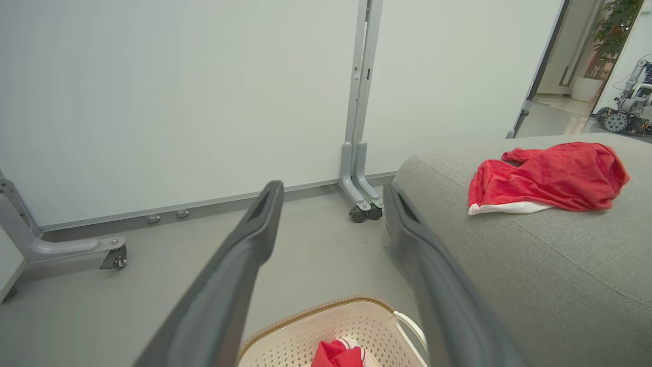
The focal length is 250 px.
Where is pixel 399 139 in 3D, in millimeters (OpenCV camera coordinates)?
(308, -151, 1036)

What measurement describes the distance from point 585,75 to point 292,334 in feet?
18.615

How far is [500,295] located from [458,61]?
2.915 feet

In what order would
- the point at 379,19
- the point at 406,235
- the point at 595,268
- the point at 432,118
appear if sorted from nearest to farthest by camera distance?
the point at 406,235 < the point at 595,268 < the point at 379,19 < the point at 432,118

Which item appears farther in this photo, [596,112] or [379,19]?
[596,112]

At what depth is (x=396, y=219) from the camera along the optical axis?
0.296 ft

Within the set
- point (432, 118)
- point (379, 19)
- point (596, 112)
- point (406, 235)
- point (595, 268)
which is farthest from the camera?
point (596, 112)

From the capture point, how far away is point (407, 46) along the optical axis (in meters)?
0.856

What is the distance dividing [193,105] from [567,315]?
0.881 metres

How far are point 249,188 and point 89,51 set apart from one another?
1.777ft

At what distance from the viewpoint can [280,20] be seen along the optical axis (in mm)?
672

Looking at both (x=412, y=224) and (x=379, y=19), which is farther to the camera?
(x=379, y=19)

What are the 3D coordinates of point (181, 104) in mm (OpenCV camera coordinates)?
(-391, -193, 668)

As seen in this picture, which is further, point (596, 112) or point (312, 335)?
point (596, 112)

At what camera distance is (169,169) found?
2.403 feet

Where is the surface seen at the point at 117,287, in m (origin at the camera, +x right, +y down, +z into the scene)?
(-0.529, 0.285, 0.607)

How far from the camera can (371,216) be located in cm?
90.1

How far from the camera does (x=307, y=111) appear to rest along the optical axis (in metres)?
0.827

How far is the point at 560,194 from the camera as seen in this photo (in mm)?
417

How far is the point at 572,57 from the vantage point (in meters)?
3.707

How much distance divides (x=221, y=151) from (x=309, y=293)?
0.492 m

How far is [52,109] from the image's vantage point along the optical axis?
1.814 ft
